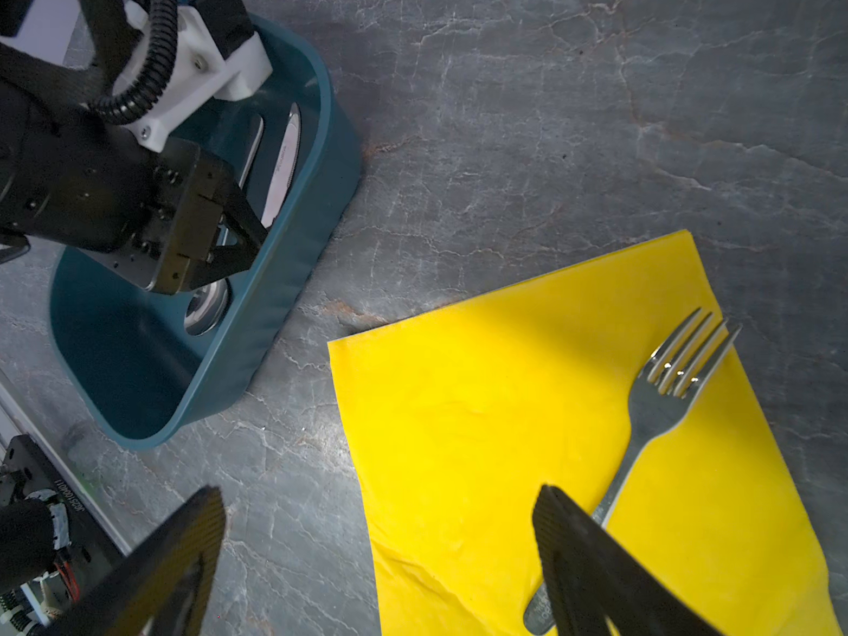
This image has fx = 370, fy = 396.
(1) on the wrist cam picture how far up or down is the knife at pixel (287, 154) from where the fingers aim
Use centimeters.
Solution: Up 5.5cm.
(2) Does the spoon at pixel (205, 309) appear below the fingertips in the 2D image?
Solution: No.
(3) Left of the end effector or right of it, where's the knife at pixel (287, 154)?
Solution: Left.
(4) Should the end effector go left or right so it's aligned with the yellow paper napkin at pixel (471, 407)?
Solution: Right.
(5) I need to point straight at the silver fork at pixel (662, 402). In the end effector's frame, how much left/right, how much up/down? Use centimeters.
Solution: Right 13.4cm / down 2.9cm.
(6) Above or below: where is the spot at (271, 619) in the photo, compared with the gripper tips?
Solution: Below.
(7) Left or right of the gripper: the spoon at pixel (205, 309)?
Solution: Left.
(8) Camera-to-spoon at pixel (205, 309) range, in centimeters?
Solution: 27.6cm.
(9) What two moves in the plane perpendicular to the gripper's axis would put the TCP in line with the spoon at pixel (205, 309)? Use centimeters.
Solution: Left 12.6cm / down 4.4cm.
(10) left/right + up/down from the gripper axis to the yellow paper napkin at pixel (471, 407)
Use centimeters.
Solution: Right 5.4cm / down 5.4cm.
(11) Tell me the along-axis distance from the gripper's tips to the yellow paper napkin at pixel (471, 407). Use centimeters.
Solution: 9.4cm.
